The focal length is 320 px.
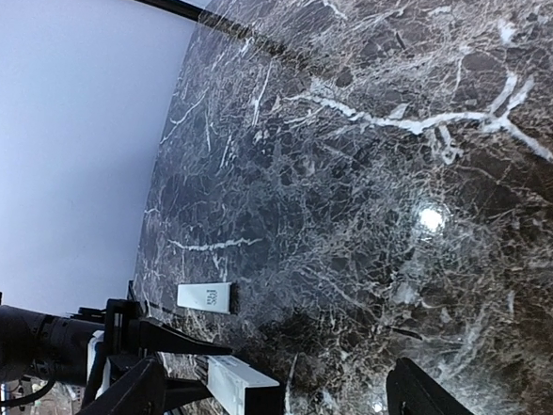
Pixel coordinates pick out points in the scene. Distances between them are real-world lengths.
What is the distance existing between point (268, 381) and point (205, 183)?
0.856 ft

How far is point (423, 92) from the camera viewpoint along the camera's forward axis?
151 millimetres

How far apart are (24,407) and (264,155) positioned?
1174 millimetres

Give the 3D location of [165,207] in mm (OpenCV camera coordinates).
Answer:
(-192, 0, 539)

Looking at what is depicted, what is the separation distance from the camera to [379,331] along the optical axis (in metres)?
0.149

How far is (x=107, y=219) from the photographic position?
701mm

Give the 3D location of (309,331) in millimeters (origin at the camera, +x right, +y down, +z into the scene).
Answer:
(21, 77, 191)

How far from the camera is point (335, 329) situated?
17.4cm

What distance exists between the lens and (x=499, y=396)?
90 mm

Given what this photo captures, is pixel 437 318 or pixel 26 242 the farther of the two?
pixel 26 242

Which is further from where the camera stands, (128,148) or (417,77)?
(128,148)

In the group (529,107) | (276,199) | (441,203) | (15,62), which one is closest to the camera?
(529,107)

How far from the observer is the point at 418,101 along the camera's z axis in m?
0.153

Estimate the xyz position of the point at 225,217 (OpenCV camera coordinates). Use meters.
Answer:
(-0.052, 0.010, 0.323)

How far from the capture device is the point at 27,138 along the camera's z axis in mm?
579

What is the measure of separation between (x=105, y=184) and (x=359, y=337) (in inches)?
27.72

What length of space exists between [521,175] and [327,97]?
146 millimetres

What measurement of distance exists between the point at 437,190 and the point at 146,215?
0.652 metres

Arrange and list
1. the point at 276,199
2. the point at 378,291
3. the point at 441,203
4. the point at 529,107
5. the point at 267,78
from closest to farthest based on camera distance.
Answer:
the point at 529,107 < the point at 441,203 < the point at 378,291 < the point at 276,199 < the point at 267,78

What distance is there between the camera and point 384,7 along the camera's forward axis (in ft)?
0.601

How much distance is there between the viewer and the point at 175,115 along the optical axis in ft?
2.070

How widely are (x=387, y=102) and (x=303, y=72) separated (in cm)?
10.2

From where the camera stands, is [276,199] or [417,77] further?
[276,199]
